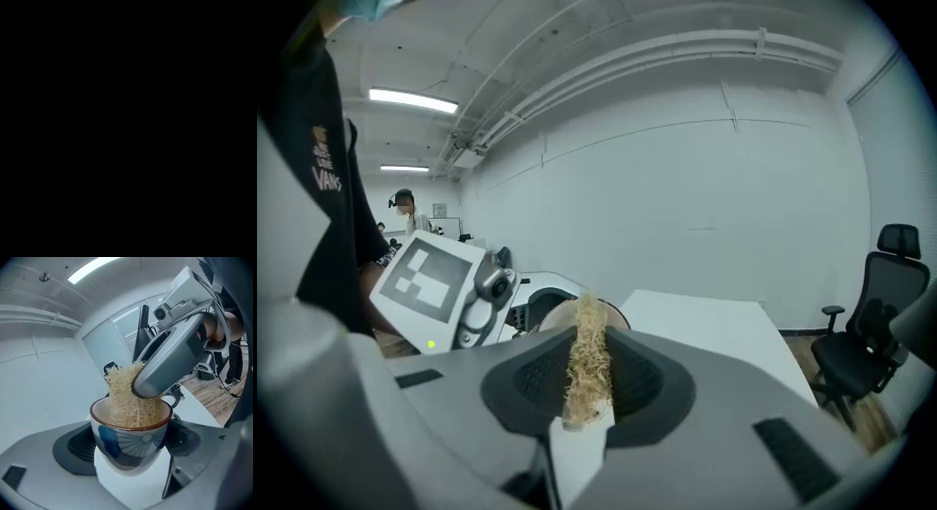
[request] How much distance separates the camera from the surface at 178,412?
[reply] 0.27 m
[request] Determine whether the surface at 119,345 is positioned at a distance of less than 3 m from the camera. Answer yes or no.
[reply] yes
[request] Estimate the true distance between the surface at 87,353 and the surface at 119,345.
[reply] 1.08 m
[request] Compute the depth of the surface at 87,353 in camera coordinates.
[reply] 2.14 m
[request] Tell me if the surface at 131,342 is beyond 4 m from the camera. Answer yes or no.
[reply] no
